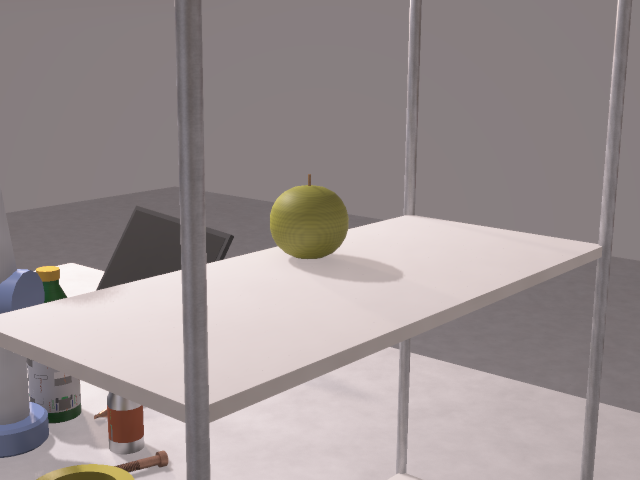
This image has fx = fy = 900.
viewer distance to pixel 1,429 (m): 1.09
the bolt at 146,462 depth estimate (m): 1.06
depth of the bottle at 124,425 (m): 1.09
